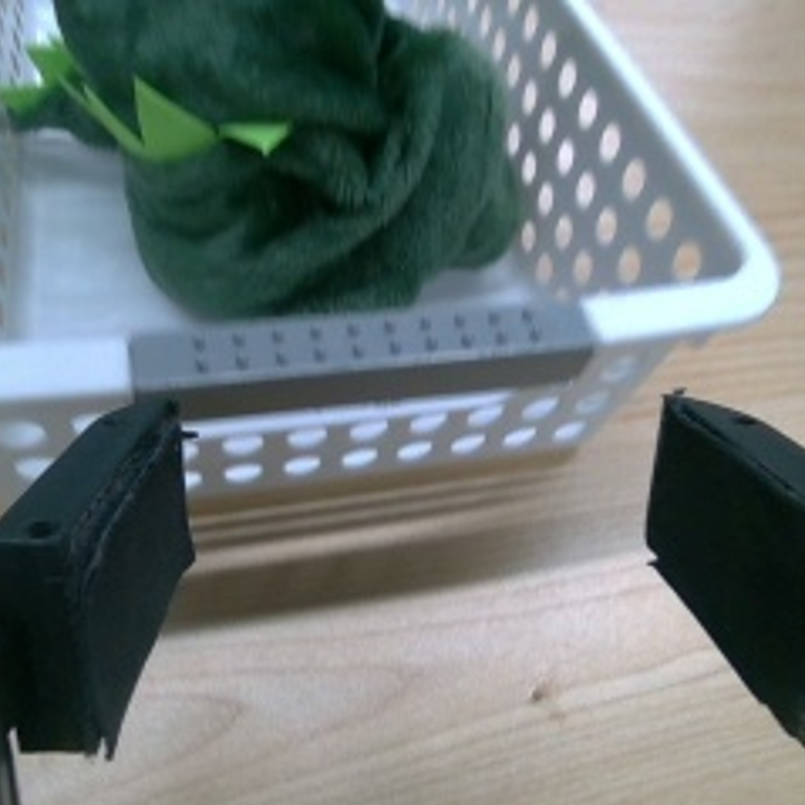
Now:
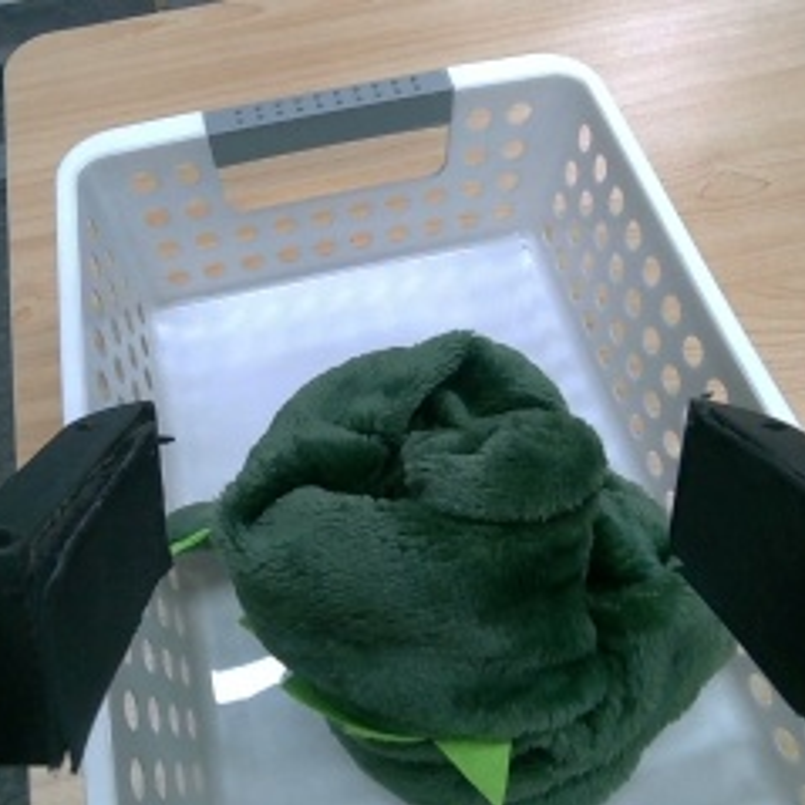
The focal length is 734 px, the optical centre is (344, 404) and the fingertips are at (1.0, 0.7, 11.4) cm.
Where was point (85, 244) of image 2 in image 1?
out of view
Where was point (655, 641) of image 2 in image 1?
[427, 71]
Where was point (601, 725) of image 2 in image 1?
[378, 165]
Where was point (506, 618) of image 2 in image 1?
out of view
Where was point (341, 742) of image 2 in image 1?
[135, 230]
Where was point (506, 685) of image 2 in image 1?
[284, 54]
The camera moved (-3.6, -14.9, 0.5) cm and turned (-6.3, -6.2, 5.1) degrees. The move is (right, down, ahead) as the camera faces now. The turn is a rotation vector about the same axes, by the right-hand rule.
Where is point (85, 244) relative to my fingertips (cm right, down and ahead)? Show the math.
In image 1: out of view, so can't triangulate
Depth ≈ 21.4 cm
Right of the camera = (x − centre x) × depth / focal length = (85 − 344) × 21.4 / 734 = -7.6 cm
Down from the camera = (y − centre y) × depth / focal length = (244 − 404) × 21.4 / 734 = -4.7 cm
Offset = (right, down, depth) − fingertips = (-7.6, -4.7, 21.4) − (1.0, 0.7, 11.4) = (-8.6, -5.4, 10.0) cm
Between the fingers? no
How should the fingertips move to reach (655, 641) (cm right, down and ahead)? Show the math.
In image 1: (427, 71)
Lens distortion: small
With the camera's turn undone = (427, 71) rotated by (6.3, 6.2, -5.1) degrees = (480, -49)
Disparity in y = -49 − 641 = -690 px
Pixels from centre = -49 − 404 = -453 px
Depth = (focal length × move down − pixels from centre × move ahead) / disparity = (734 × (-14.9) − (-453) × 0.5) / (-690) = (-10936.6 − (-226.5)) / (-690) = -10710.1 / (-690) = 15.5 cm
Right of the camera = (x − centre x) × depth / focal length = (655 − 344) × 15.5 / 734 = 6.6 cm
Down from the camera = (y − centre y) × depth / focal length = (641 − 404) × 15.5 / 734 = 5.0 cm
Offset = (right, down, depth) − fingertips = (6.6, 5.0, 15.5) − (1.0, 0.7, 11.4) = (5.6, 4.3, 4.1) cm
Between the fingers? no
